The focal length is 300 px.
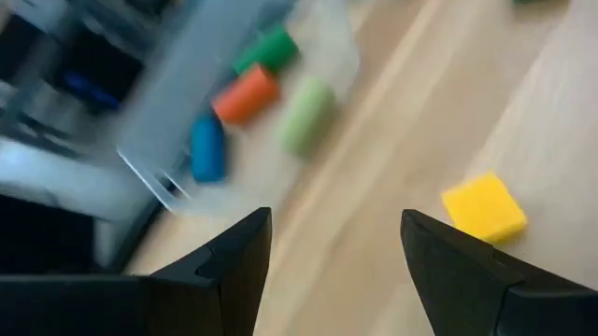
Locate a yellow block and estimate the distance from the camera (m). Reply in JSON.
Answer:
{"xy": [484, 207], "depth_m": 0.153}

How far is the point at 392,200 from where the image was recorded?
0.209 meters

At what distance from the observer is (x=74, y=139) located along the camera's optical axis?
2.430 meters

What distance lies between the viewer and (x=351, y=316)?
0.197 meters

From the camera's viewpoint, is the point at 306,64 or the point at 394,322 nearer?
the point at 394,322

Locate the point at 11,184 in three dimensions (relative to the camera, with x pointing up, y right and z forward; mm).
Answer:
(-104, -2294, 2367)

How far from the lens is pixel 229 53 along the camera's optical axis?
308 mm

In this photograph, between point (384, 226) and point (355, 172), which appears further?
point (355, 172)

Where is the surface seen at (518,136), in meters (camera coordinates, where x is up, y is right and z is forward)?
(0.021, 0.132, 0.182)

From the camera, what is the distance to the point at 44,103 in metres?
2.256

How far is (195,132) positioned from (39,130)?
8.938 ft

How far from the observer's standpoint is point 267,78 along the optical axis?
28.5 centimetres

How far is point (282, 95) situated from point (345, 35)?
0.268 feet

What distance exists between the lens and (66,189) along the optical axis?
2.398m

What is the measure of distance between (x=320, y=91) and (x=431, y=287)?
182 millimetres

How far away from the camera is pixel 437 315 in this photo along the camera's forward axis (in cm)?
8.1

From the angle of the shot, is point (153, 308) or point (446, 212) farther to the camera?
point (446, 212)

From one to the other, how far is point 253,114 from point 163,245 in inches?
6.53
